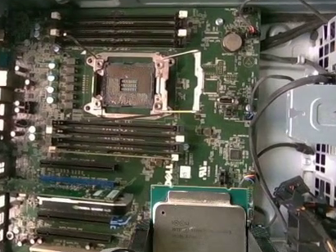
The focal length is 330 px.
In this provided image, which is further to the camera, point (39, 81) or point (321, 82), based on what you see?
point (39, 81)

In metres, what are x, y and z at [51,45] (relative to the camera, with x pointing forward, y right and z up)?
(0.369, -0.138, 0.096)

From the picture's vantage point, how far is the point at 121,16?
36.6 cm

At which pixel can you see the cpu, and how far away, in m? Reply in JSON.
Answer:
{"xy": [200, 240], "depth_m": 0.155}

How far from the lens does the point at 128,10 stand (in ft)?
1.207

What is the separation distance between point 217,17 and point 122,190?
8.54 inches

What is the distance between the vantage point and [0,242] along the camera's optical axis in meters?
0.364

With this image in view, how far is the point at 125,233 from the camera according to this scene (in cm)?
36.8

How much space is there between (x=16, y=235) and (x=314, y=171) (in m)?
0.347

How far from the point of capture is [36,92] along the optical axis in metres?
0.373

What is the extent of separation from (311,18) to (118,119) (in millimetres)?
241

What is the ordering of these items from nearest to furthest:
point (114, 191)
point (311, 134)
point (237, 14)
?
1. point (311, 134)
2. point (114, 191)
3. point (237, 14)

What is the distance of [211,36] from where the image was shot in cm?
36.3

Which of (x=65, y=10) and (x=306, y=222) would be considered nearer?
(x=306, y=222)

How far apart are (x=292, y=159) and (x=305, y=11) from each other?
16.2cm

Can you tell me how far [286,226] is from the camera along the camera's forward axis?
337mm

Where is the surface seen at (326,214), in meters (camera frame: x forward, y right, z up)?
(0.285, 0.130, -0.073)

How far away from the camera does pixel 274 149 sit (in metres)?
0.369
